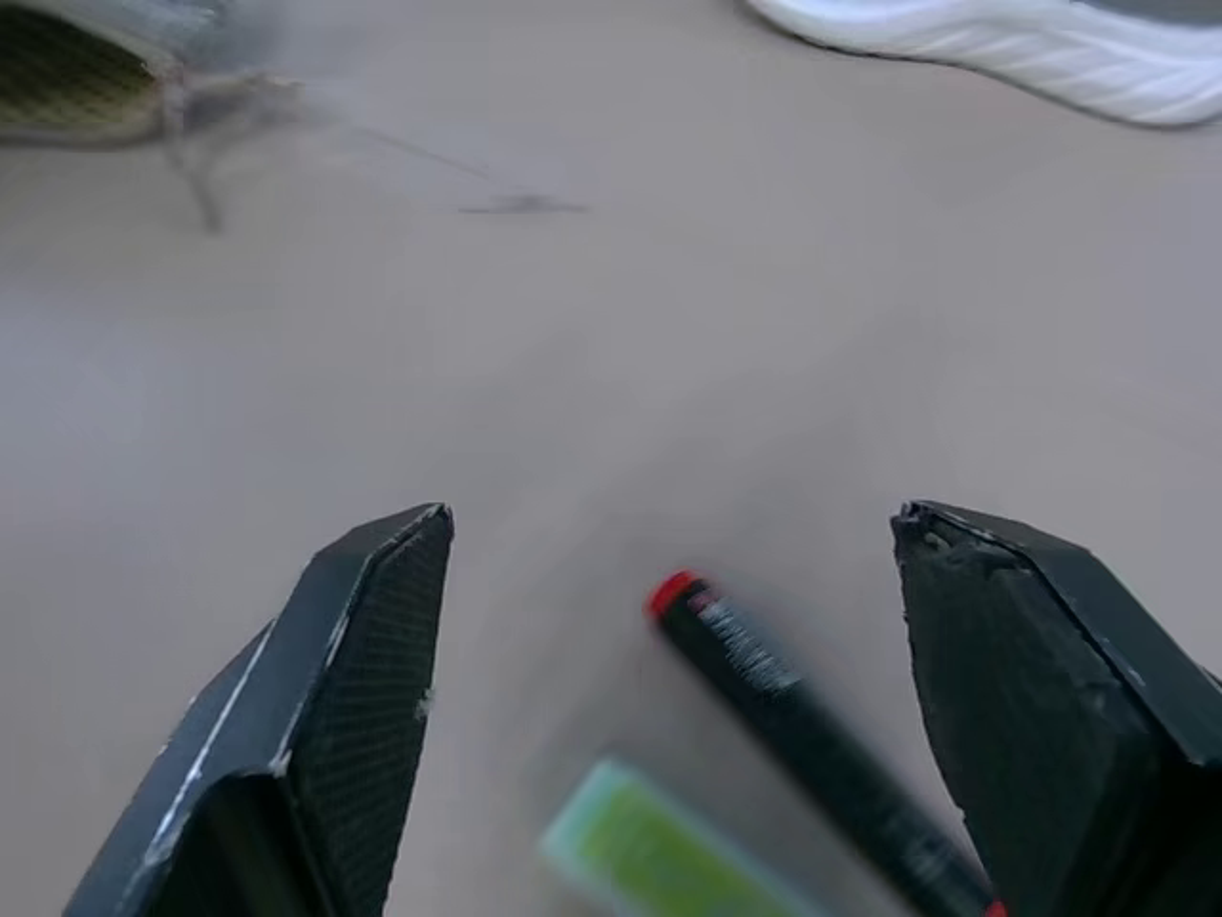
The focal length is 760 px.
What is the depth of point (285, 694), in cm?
6.1
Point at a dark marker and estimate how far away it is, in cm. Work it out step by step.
Location: (787, 692)
Edges: (794, 779), (848, 730)
Apparent span = √((848 - 794)² + (779 - 730)²) = 73 px
Actual span ≈ 1.5 cm
Depth = focal length × actual span / apparent span = 760 × 1.5 / 73 = 15.6 cm
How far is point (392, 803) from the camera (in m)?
0.07
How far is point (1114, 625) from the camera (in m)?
0.06
